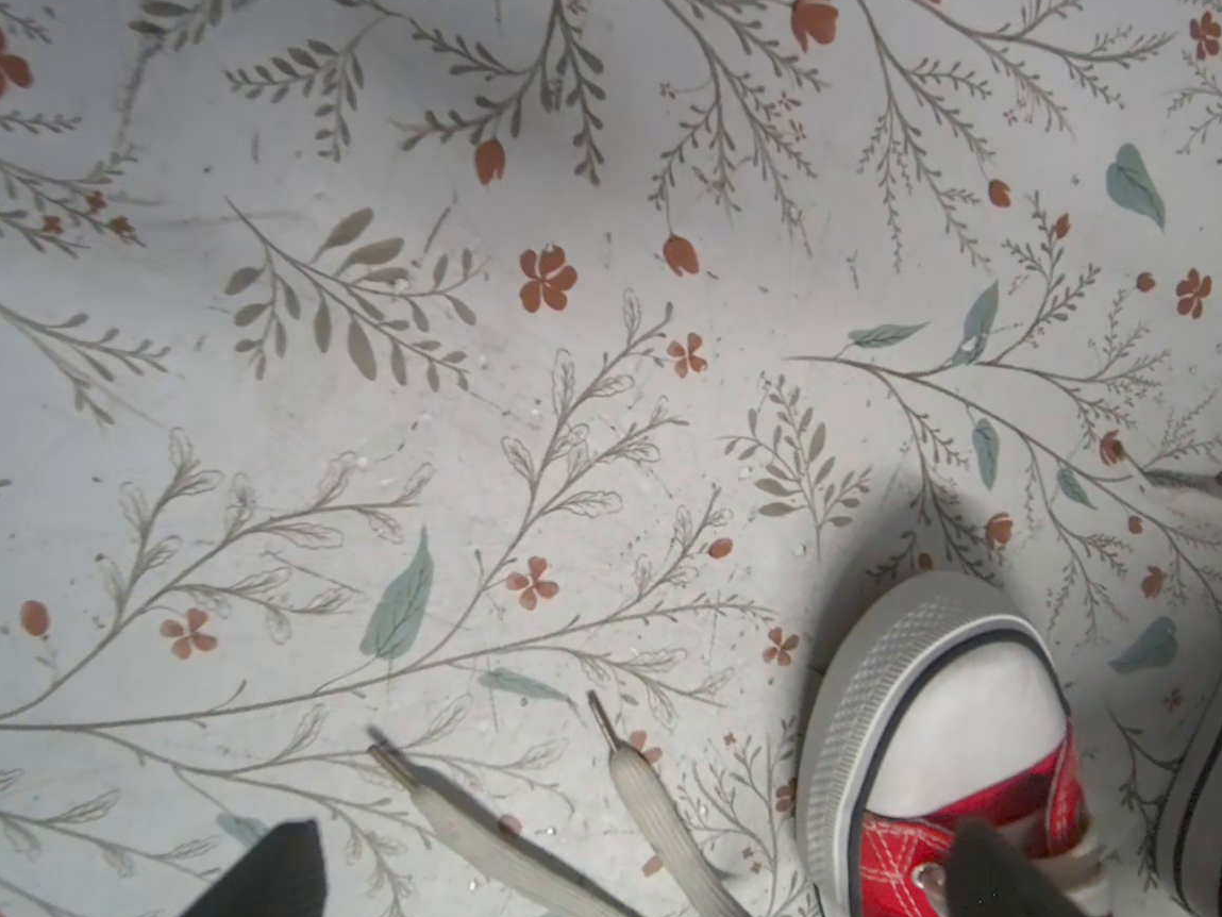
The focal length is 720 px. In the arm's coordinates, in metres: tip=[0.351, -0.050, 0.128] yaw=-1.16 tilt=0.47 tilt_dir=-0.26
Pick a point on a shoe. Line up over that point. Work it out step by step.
Shoe: pixel (942, 734)
Going straight down, the gripper lands at: (506, 601)
Error right in the picture: about 0.114 m
Error up in the picture: about -0.034 m
Picture right, in the arm's axes = (cos(yaw), sin(yaw)) = (cos(-1.16), sin(-1.16)) = (0.399, -0.917)
Picture up, in the arm's axes = (-sin(yaw), cos(yaw)) = (0.917, 0.399)
Move = error right * picture right + error up * picture up = 0.114 * (0.399, -0.917) + (-0.034) * (0.917, 0.399) = (0.014, -0.118) m
Goal = tip + move = (0.351, -0.050) + (0.014, -0.118) = (0.365, -0.168) m
Distance to move = sqrt(0.014^2 + (-0.118)^2) = 0.119 m
Lined up before the move (within 0.02 m)? 0.119 >= 0.02, so no
